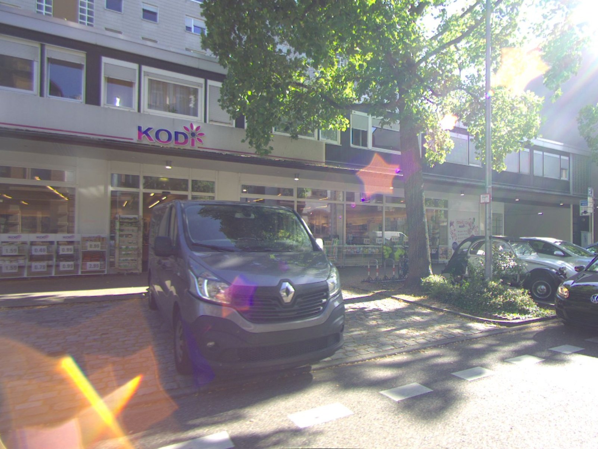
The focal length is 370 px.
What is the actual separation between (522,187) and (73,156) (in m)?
22.7

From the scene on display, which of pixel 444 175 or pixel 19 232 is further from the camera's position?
pixel 444 175

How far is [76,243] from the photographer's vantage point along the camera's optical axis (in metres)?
11.1

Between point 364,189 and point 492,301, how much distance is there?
9.81 m

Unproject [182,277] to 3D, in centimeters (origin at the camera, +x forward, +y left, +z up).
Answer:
(384, 117, -52)

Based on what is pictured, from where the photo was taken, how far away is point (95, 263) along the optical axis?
11110mm

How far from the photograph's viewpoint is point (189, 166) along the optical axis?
509 inches

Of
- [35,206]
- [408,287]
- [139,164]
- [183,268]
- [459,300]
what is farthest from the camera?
[35,206]

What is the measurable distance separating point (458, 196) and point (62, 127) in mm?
17151

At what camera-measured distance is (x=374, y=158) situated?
16394 mm

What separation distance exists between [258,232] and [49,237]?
814cm

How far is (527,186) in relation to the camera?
21858mm

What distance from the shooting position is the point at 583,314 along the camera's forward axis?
211 inches

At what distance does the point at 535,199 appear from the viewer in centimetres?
2209

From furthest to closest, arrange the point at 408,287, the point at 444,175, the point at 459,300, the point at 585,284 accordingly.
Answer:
the point at 444,175 > the point at 408,287 > the point at 459,300 > the point at 585,284

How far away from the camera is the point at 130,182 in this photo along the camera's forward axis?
12179 mm

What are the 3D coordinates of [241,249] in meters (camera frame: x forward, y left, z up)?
(4.32, 0.66, -0.28)

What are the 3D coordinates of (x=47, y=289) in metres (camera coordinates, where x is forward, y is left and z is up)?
(8.50, 5.49, -1.38)

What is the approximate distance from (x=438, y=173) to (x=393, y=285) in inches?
413

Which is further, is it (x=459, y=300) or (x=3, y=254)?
(x=3, y=254)

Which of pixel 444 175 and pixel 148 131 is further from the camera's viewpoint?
pixel 444 175

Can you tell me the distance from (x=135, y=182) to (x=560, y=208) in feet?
85.8

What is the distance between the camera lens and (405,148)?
31.7 feet
